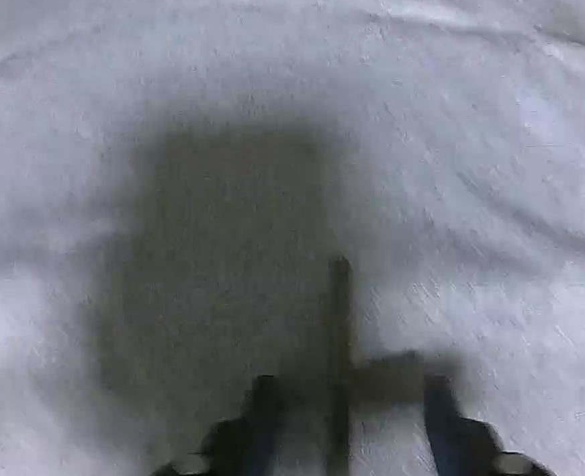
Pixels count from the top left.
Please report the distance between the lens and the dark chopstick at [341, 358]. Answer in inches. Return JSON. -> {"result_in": 5.6}
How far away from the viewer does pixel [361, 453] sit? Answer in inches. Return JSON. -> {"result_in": 5.2}
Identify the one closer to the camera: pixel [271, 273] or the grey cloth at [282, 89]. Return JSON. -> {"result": "pixel [271, 273]"}
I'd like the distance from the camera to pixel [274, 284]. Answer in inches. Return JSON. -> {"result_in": 5.9}
